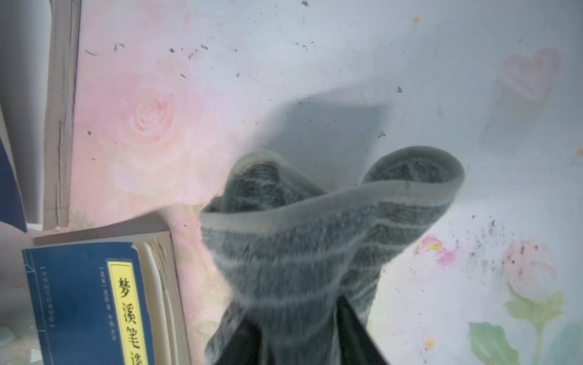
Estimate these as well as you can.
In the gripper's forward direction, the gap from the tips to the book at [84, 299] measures 0.042m.
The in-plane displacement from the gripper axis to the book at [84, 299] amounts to 0.163m to the left and 0.058m down.
